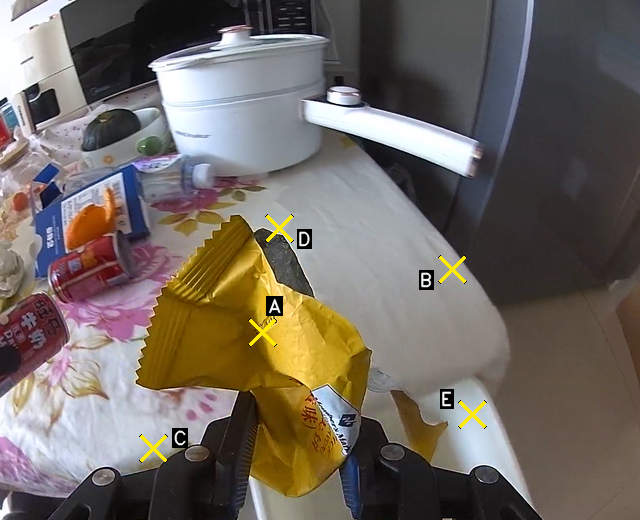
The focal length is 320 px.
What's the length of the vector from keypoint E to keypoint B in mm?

142

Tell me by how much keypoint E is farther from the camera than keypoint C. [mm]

88

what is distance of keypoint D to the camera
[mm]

327

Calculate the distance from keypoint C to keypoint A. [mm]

154

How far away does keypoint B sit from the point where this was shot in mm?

286

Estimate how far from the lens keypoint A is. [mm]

101

